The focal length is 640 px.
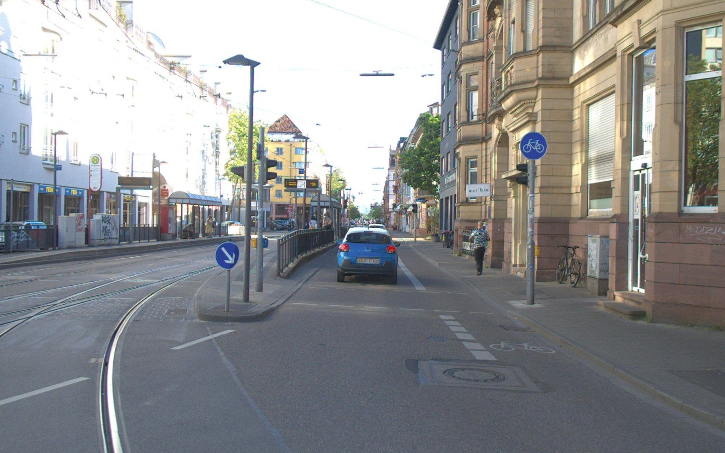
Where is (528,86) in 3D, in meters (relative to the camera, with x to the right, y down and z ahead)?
(4.90, -3.95, 18.72)

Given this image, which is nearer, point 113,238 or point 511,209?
point 511,209

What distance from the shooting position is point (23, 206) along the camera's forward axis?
139 ft

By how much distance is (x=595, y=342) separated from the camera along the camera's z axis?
8.22 m

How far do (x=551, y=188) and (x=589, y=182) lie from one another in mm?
1153

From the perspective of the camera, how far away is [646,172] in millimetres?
11825

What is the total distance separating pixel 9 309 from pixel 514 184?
15265 mm

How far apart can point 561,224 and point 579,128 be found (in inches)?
104

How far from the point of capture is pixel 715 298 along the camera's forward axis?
32.4 ft

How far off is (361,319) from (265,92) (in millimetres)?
13946

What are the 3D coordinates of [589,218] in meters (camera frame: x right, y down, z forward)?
(5.98, -0.19, 16.72)

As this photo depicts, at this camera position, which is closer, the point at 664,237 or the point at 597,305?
the point at 664,237

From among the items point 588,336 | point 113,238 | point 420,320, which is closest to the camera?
point 588,336

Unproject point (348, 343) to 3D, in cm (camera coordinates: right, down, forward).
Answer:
(-15, 127, 724)

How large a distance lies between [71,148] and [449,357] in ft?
135

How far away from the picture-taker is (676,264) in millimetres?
10348

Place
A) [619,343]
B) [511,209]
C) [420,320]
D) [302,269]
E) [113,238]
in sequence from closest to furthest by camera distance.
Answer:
1. [619,343]
2. [420,320]
3. [302,269]
4. [511,209]
5. [113,238]

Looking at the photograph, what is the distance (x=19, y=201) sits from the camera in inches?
1631

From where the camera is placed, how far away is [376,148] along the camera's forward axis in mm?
60861

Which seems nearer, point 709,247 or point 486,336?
point 486,336

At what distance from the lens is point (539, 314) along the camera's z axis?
10.9 meters

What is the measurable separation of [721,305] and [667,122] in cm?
295

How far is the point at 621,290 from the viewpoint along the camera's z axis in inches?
478
